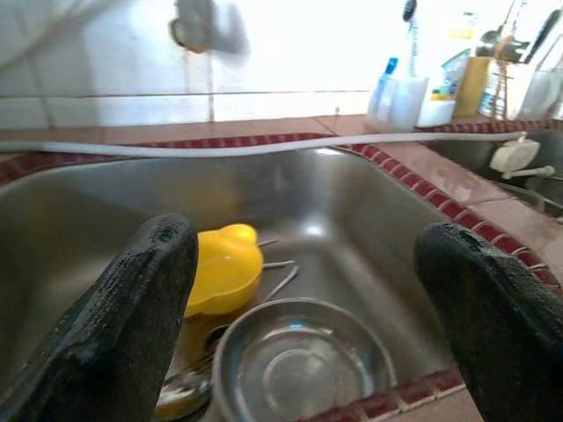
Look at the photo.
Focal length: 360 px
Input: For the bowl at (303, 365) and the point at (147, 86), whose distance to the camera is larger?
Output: It would be the point at (147, 86).
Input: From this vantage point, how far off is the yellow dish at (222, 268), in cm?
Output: Its depth is about 42.7 cm.
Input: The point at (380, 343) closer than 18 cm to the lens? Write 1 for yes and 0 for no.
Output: 0
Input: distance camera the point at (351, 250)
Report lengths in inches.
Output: That's 18.0 in.
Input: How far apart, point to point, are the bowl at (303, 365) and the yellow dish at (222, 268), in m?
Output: Looks like 0.148 m.
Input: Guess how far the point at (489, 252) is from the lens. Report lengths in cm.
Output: Looks like 7.6 cm.
